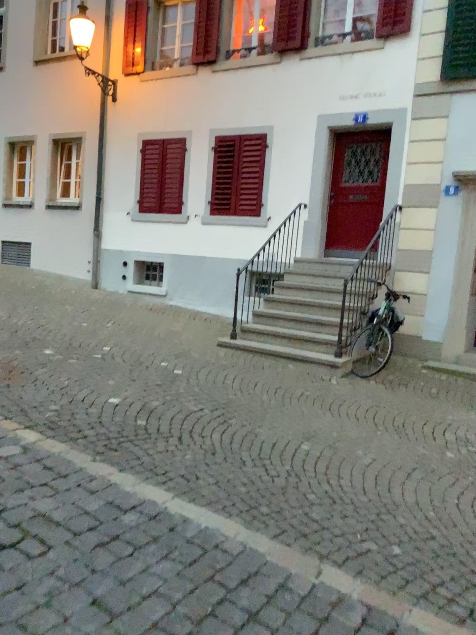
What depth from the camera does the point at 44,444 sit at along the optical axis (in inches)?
132

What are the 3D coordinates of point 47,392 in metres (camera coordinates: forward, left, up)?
(4.38, 1.58, -0.68)

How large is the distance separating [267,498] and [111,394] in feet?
6.46

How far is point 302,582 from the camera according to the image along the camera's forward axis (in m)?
2.34

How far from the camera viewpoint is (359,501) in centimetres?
326

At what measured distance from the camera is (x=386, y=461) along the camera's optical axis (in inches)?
156

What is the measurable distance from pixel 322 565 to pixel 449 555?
762mm

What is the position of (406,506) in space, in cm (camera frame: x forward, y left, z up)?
(327, -106, -122)

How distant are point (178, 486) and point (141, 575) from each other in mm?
912

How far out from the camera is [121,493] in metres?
2.88

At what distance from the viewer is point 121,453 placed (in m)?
3.41

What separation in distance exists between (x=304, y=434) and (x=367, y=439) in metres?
0.53

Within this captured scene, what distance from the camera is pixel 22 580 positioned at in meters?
2.02

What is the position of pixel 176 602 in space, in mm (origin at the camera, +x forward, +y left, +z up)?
(2043, 237, -1135)

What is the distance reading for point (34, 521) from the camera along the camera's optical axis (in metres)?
2.45

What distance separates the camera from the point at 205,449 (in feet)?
12.2
